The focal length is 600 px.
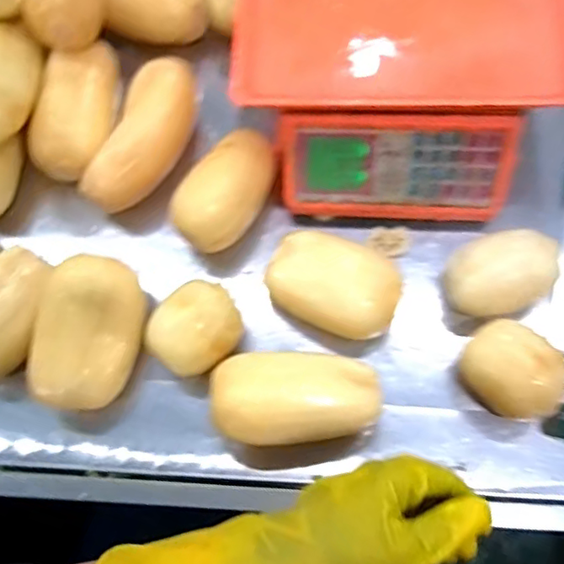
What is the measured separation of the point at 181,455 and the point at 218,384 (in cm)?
8.5

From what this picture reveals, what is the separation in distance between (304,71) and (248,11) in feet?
0.246

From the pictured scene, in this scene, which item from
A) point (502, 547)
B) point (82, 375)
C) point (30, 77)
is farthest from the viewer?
point (502, 547)

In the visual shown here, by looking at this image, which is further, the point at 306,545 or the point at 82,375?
the point at 82,375

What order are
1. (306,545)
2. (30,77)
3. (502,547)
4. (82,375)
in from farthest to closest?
(502,547), (30,77), (82,375), (306,545)

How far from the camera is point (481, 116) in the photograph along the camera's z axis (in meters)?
0.531

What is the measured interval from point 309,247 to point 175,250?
14.1 centimetres

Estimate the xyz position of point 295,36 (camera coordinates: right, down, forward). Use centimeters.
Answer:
(1.3, -21.9, 55.0)

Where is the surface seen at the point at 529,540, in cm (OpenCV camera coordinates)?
(48.6, 50.7, 112.7)

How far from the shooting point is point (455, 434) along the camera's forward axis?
1.728 feet

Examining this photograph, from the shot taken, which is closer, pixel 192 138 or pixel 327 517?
pixel 327 517

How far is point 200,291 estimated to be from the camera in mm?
523

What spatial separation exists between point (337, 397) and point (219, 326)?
121mm

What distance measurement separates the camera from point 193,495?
526 millimetres

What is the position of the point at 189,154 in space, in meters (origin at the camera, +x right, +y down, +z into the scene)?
(-0.095, -0.131, 0.632)

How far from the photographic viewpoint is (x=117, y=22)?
618mm

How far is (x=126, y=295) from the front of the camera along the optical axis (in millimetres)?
531

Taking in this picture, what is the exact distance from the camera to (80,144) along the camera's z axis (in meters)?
0.593

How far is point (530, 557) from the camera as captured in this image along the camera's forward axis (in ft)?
3.680

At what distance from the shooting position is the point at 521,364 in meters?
0.483

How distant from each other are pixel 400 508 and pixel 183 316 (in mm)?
251

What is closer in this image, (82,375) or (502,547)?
(82,375)

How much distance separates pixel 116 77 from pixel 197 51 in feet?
0.306
